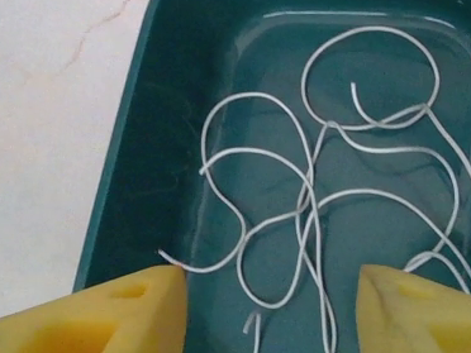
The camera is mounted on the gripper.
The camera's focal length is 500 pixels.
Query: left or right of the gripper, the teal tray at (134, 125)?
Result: Left.
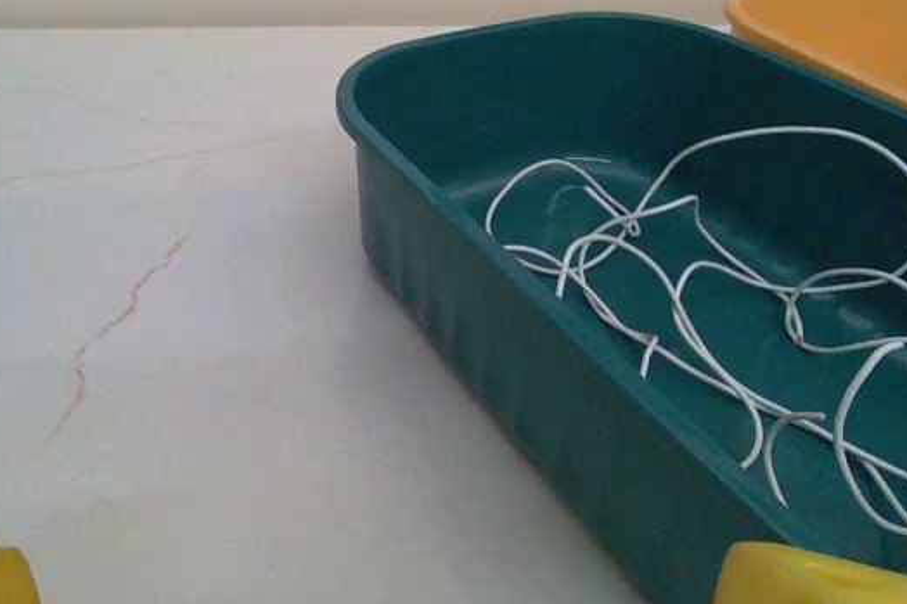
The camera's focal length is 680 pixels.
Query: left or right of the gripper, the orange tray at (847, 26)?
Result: Right.
